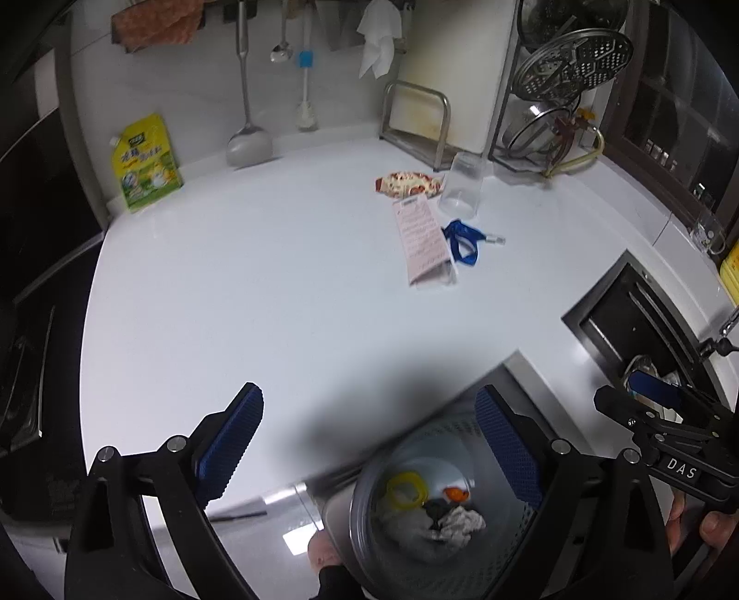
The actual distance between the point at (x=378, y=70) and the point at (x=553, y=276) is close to 50 cm.
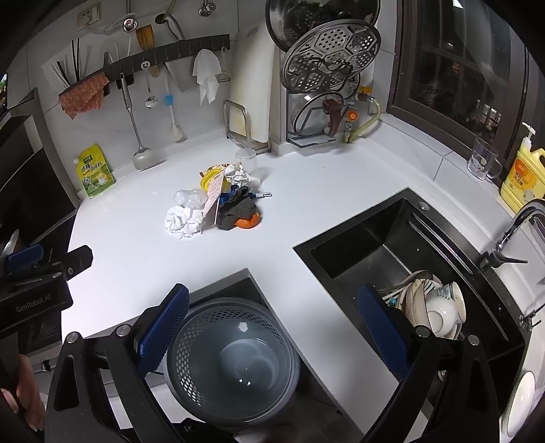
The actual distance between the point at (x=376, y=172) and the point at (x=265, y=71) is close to 45 cm.
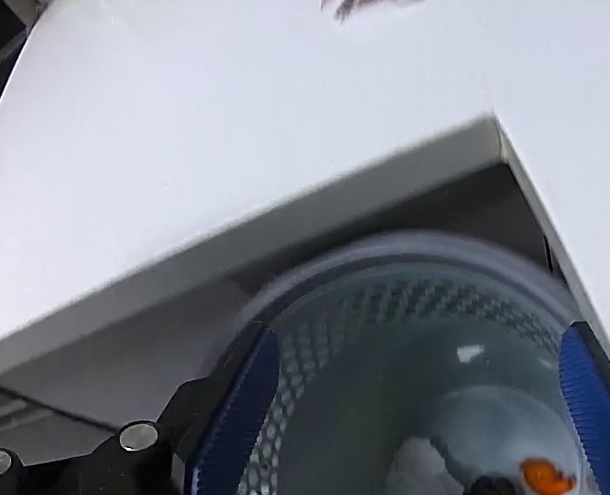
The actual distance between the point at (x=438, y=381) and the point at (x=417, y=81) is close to 31 cm.
